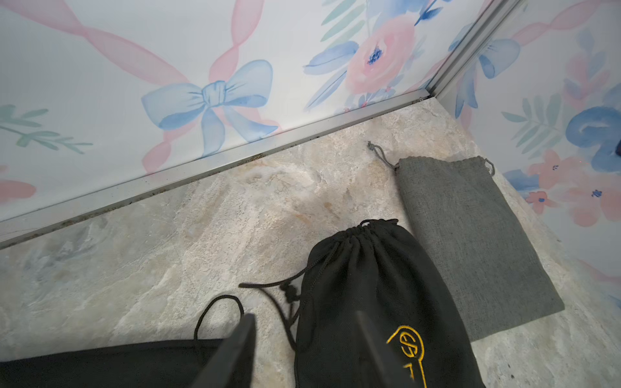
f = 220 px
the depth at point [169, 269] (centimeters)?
approx. 23.1 centimeters
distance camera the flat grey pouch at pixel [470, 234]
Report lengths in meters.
approx. 0.317 meters
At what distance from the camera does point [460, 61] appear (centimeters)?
approx. 44.5 centimeters
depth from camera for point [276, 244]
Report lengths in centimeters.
approx. 26.8 centimeters
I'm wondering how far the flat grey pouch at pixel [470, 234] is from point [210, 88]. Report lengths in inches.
approx. 15.3 inches
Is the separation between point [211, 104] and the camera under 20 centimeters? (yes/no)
no
